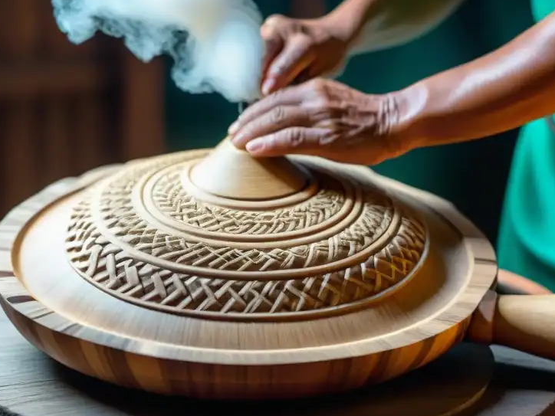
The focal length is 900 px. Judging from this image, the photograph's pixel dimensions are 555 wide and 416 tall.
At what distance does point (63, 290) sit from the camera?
3.56 feet

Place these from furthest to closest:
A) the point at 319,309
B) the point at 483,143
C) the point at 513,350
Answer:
the point at 483,143, the point at 513,350, the point at 319,309

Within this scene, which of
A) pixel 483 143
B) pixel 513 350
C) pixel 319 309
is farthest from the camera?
pixel 483 143

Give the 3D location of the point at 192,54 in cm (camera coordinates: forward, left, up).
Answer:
(147, 14, 25)

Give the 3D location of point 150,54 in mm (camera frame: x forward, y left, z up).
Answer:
(1534, 217, 262)

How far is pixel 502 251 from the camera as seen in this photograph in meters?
1.73

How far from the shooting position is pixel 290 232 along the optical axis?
3.63 feet

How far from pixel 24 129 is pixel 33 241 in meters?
1.53

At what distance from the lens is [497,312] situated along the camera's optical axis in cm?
114

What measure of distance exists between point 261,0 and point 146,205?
170 cm

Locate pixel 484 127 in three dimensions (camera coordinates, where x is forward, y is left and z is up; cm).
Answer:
(116, -27, 10)

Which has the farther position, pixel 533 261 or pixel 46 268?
pixel 533 261

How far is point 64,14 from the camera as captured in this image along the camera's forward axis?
153cm

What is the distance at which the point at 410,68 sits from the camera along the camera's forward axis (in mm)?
2563

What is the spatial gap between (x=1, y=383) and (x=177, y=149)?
5.90ft

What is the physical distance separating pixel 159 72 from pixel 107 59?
0.54ft

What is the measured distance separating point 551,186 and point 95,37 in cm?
160

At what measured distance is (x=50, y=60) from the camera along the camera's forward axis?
264 centimetres

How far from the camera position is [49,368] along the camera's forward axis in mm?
1145

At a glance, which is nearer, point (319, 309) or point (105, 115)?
point (319, 309)

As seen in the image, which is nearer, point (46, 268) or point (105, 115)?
point (46, 268)

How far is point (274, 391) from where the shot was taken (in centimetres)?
99

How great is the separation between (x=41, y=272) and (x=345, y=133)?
1.41ft
